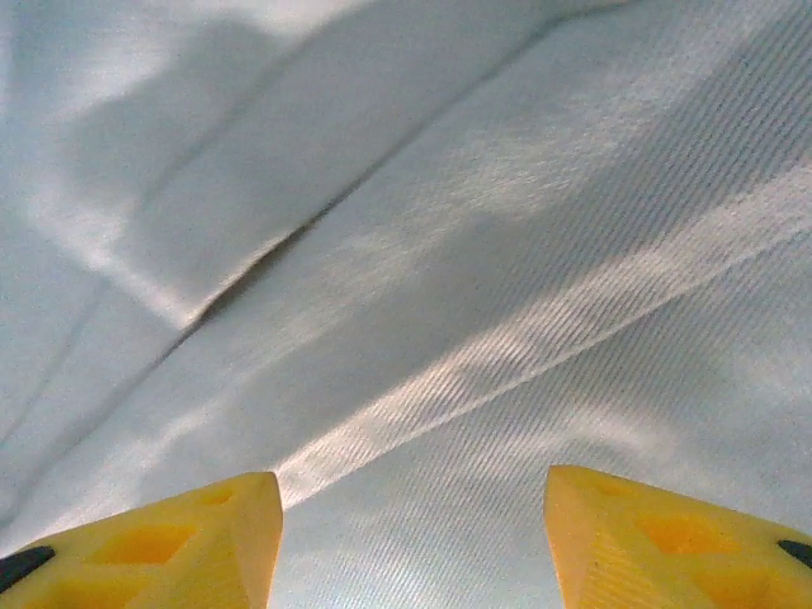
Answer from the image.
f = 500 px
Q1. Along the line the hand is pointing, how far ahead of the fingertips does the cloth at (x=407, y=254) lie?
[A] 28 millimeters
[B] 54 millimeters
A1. [A]

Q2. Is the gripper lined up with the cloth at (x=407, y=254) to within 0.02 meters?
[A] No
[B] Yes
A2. [A]

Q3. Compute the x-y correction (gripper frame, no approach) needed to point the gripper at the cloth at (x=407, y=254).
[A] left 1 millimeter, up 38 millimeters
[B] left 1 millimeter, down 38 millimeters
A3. [A]

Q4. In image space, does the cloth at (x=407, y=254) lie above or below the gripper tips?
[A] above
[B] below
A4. [A]

